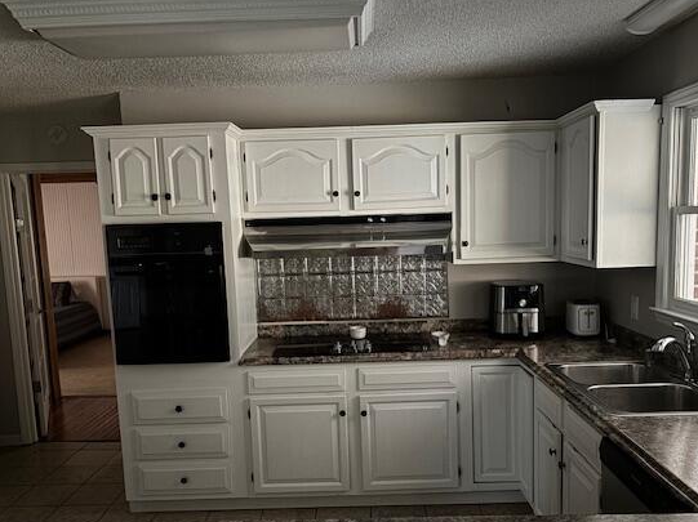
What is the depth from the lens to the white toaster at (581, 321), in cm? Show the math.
Edges: (583, 300), (583, 337)
Physical size across the view ≈ 21.8 cm
Apparent size = 337 − 300 = 37 px
Focal length ≈ 610 px
Depth = focal length × physical size ÷ apparent size = 610 × 21.8 ÷ 37 = 359.4 cm
